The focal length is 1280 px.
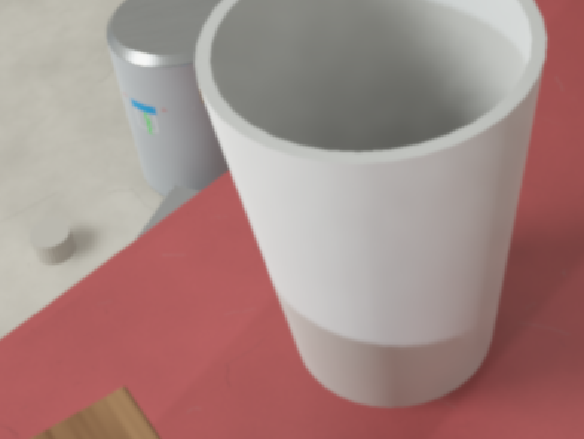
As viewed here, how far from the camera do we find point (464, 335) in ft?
0.945

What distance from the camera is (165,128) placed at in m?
0.701

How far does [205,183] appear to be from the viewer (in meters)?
0.730

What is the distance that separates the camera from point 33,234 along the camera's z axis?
0.723 meters

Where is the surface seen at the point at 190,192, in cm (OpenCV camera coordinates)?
(-5.6, -1.5, 71.4)

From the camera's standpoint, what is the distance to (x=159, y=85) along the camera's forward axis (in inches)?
26.70

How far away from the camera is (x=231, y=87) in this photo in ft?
0.889

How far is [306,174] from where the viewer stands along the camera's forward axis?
23.8 centimetres

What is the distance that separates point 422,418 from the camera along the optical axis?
30.0cm

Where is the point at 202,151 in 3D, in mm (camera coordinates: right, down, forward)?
(-49, -38, 712)

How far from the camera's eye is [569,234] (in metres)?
0.335
